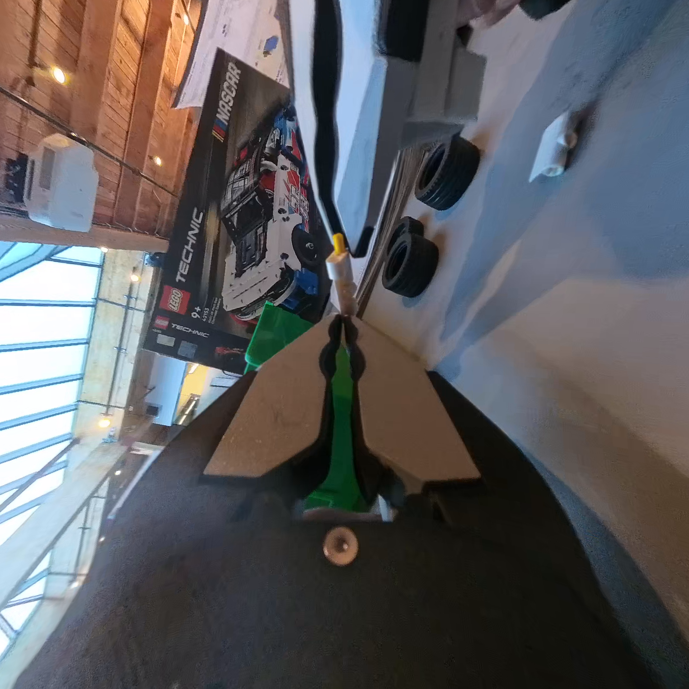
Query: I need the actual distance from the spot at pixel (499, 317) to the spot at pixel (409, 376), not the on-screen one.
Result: 0.069 m
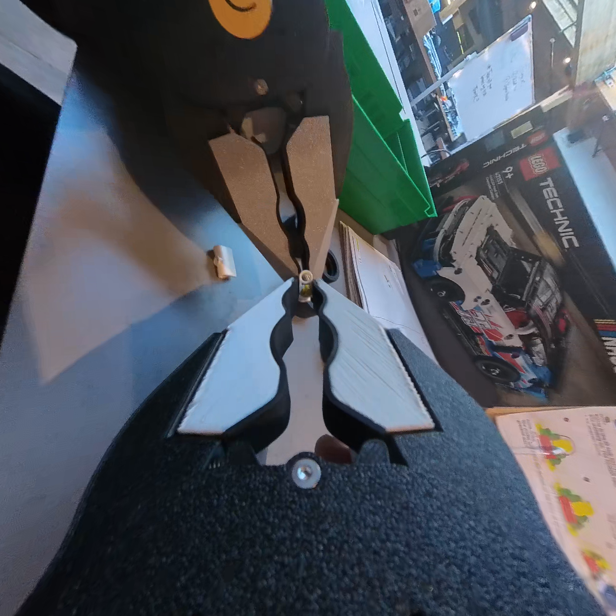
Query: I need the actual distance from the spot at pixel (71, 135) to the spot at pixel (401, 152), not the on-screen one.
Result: 0.473 m
